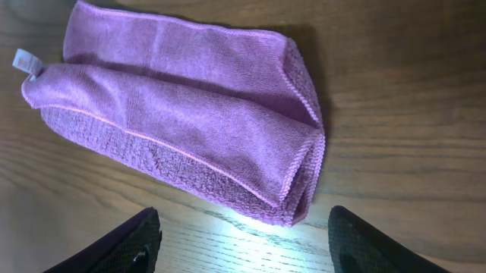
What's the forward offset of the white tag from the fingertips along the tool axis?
181 mm or so.
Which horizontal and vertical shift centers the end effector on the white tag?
Move the gripper 216 mm left and 35 mm up.
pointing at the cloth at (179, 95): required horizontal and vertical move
Shift 50 mm left and 18 mm up.
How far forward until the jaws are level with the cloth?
123 mm more.
